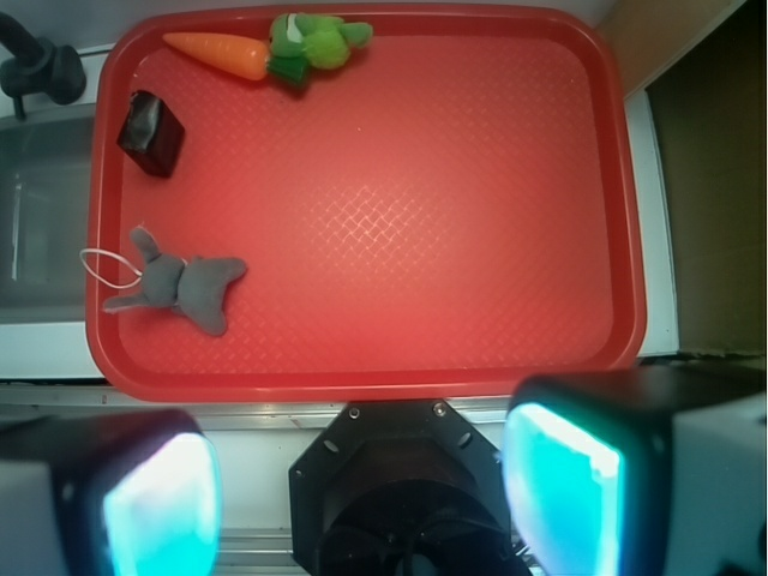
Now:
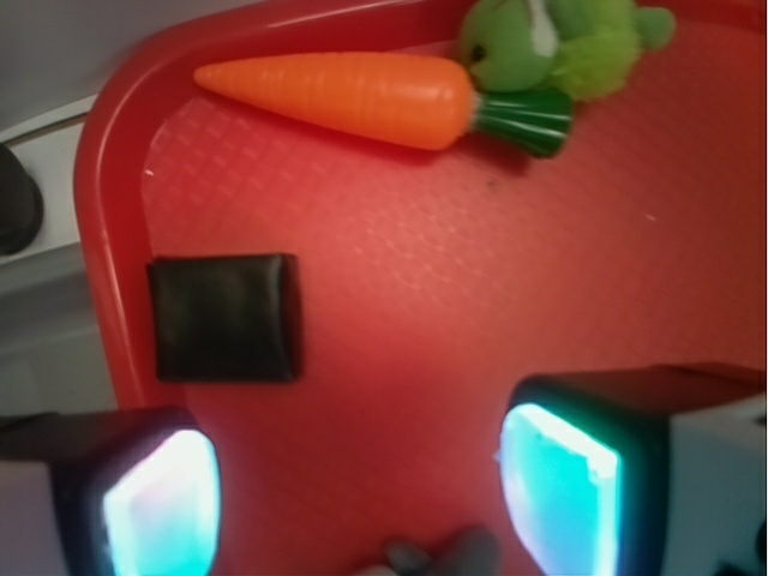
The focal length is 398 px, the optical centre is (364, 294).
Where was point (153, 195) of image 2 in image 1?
[134, 85]
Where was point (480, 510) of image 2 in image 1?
[245, 256]
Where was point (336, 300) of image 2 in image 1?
[199, 142]
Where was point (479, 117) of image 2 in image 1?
[268, 65]
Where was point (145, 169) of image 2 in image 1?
[134, 74]
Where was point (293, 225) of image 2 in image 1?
[189, 106]
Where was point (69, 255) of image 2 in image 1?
[90, 107]
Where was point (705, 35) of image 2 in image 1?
[423, 45]
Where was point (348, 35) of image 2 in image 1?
[230, 29]
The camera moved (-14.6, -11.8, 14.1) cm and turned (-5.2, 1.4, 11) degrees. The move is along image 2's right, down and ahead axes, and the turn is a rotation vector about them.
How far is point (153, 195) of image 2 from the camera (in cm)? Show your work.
Same point in image 1: (134, 85)
Lens distortion: too large to triangulate
Estimated depth ~ 14.0 cm
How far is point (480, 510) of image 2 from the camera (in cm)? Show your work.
Same point in image 1: (245, 256)
Lens distortion: small
With the camera's turn undone = (245, 256) rotated by (5.2, -1.4, -11) degrees = (224, 244)
Shift in y = 244 - 510 = -266 px
Pixels from centre = 244 - 294 = -50 px
Depth = (focal length * move down - pixels from centre * move ahead) / shift = (398 * (-11.8) - (-50) * 14.1) / (-266) = (-4696.4 - (-705)) / (-266) = -3991.4 / (-266) = 15.0 cm
